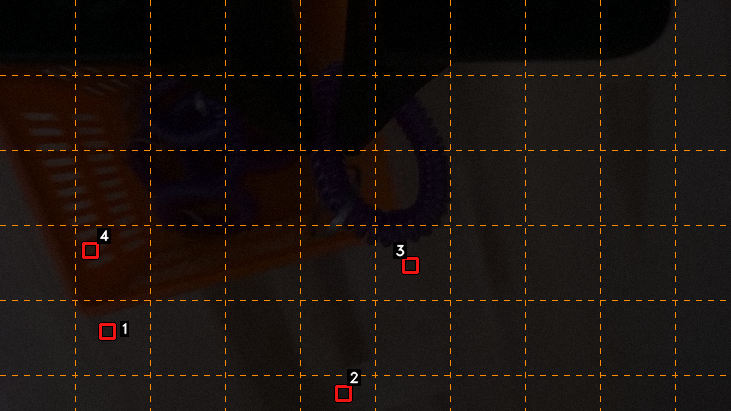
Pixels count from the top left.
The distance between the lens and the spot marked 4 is 0.176 metres.
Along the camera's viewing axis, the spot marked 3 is 0.237 metres out.
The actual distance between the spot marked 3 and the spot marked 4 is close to 0.173 metres.
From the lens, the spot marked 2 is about 0.250 metres away.
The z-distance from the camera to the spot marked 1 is 0.226 metres.
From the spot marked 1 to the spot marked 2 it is 0.153 metres.
